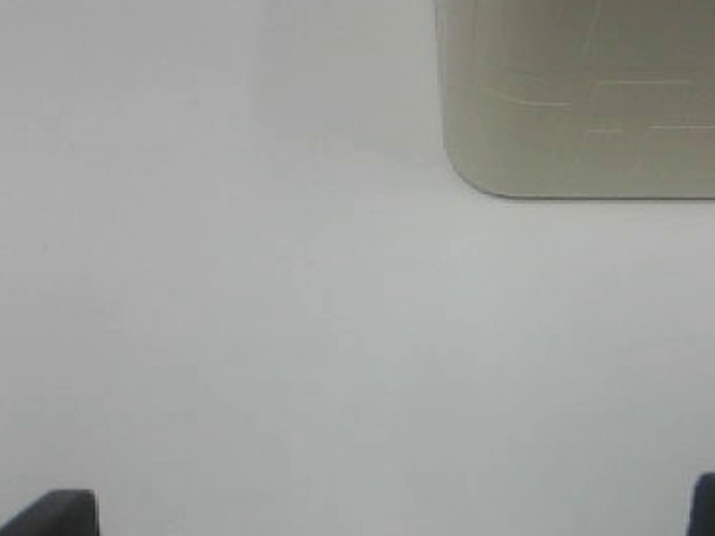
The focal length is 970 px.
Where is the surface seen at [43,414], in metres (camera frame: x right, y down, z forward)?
(-0.119, 0.056, 0.372)

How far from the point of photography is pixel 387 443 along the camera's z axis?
0.363 meters

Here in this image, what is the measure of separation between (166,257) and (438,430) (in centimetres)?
13.8

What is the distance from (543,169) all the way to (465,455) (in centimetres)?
12.9

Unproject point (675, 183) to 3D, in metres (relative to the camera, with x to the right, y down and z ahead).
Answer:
(0.136, -0.036, 0.415)

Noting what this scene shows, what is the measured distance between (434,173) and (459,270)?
0.055 meters

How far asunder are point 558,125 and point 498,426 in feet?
0.398

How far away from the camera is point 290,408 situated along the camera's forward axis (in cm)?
37.2

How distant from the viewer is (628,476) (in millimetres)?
354

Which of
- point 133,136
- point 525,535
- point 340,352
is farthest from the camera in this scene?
point 133,136

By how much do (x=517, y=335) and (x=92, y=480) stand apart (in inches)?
6.80

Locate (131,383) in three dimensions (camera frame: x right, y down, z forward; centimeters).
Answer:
(-8.8, 4.5, 37.9)

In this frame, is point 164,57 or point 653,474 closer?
point 653,474

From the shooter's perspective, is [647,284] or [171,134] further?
[171,134]

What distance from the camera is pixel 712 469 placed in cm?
35.6

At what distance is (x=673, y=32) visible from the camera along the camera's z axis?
33.9 centimetres

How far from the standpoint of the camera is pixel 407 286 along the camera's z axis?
0.405 meters

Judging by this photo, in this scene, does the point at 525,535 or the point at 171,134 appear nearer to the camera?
the point at 525,535

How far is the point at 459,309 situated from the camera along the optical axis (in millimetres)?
398

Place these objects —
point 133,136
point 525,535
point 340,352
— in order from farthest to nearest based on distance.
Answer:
point 133,136 → point 340,352 → point 525,535

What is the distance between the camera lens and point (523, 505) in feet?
1.142

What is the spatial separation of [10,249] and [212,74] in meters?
0.130

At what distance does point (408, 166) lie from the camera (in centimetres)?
44.5
